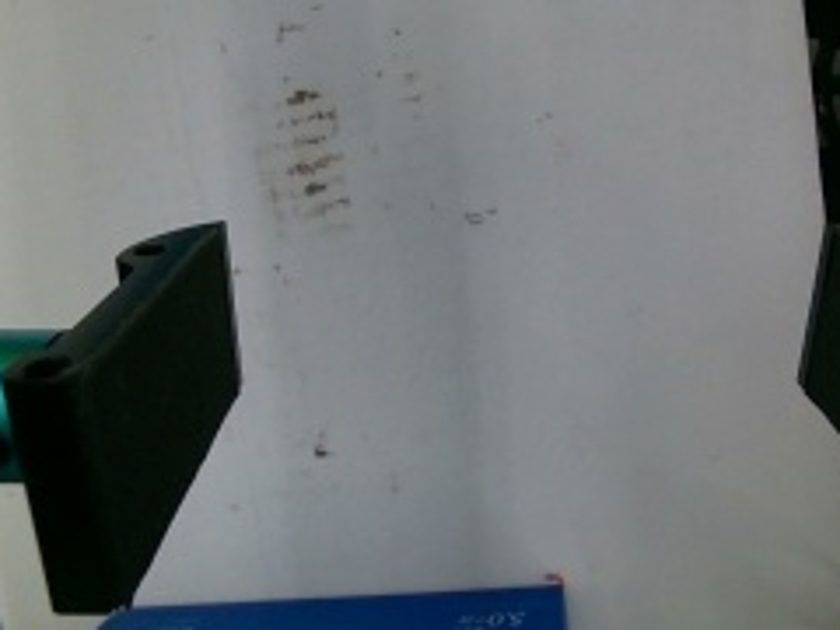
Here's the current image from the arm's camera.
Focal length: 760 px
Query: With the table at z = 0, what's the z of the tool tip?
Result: The fingertips are 256 millimetres off the table.
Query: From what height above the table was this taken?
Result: The lens's height over the table is 369 millimetres.
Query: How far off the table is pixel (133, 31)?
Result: Pixel (133, 31) is 0 millimetres above the table.
